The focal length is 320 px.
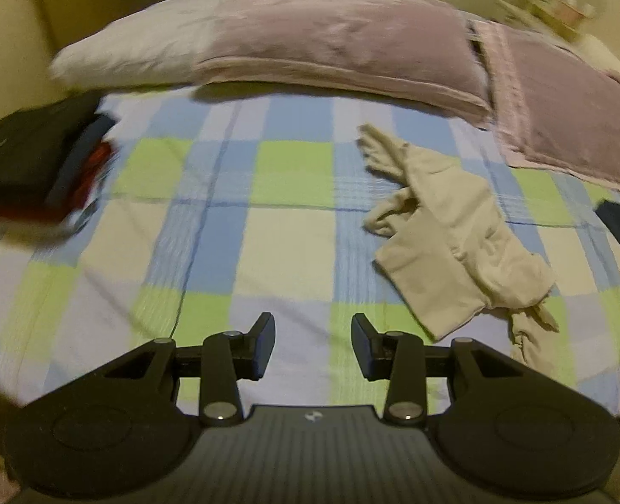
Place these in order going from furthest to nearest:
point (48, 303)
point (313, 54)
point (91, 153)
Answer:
point (313, 54), point (91, 153), point (48, 303)

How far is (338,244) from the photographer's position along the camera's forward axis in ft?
1.669

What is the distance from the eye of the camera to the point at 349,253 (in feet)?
1.647

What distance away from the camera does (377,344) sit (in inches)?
4.04

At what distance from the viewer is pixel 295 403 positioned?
377 millimetres

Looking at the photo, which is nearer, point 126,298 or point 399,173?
point 126,298

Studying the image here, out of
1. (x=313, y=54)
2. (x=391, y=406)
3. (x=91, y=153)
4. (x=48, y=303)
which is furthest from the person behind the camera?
(x=313, y=54)

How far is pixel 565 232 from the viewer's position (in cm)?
55.0

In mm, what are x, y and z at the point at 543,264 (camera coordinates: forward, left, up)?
(429, -395, -23)

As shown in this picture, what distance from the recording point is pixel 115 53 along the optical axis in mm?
622

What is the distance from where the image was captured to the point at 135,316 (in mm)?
420

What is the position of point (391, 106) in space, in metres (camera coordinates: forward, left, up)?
(0.704, -0.201, 0.358)

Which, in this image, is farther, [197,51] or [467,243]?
[197,51]

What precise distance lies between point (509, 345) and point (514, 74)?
706mm

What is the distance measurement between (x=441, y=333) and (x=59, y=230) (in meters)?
0.696

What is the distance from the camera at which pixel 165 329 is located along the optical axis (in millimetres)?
416

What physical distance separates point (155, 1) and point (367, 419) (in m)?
3.572

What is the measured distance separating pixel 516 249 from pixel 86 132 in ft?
2.720

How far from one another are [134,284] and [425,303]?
1.489 ft

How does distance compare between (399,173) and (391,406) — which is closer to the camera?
(391,406)

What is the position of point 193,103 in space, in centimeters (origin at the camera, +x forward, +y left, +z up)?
(68.8, 29.2, 36.9)

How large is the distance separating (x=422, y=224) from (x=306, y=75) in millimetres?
457

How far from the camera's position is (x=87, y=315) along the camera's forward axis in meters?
0.409
